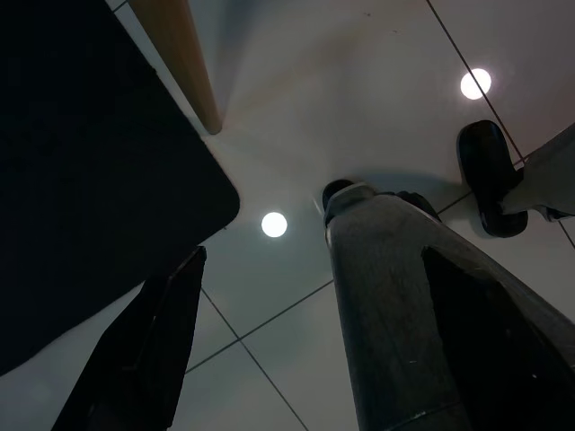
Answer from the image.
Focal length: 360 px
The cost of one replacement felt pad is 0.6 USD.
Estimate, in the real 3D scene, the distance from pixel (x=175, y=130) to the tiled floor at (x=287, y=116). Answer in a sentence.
Going straight from pixel (x=175, y=130) to the tiled floor at (x=287, y=116) covers 0.177 metres.
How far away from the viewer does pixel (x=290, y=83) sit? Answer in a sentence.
The camera is separated from pixel (x=290, y=83) by 0.559 metres.
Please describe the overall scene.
The view is dim and looks down at a pale tiled floor. A large dark surface with a rounded corner lies on the left beside a tapered wooden leg, and a long grey object extends from the centre towards the lower right. Dark gripper fingers are visible at the lower edge, and a black and grey object stands at the right.
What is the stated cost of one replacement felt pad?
The stated cost of one replacement felt pad is 0.6 USD.
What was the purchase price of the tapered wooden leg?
The photo cannot tell.
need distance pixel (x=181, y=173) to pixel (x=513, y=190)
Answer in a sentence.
A string stretched from pixel (x=181, y=173) to pixel (x=513, y=190) would measure 0.494 metres.
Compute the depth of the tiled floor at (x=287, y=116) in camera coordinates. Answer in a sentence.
The tiled floor at (x=287, y=116) appears at a camera distance of 0.568 metres.
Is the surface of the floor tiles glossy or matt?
The floor tiles are glossy, as they show bright reflections.
